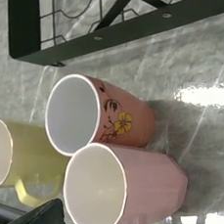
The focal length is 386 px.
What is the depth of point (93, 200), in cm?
37.2
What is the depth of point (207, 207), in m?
0.403
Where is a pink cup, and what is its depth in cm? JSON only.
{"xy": [126, 188], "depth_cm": 32.0}
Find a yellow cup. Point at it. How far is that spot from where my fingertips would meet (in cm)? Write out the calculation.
Where the fingertips would meet: at (148, 210), depth ≈ 14.9 cm
Yellow cup: at (13, 159), depth ≈ 42.6 cm
Forward = object depth − fingertip depth = 42.6 − 14.9 = 27.7 cm
Right of the fingertips ≈ -16.0 cm
Down from the fingertips ≈ -2.1 cm
Total distance = √(forward² + right² + down²) = √(27.7² + (-16.0)² + (-2.1)²) = 32.1 cm
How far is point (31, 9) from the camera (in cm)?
53.4
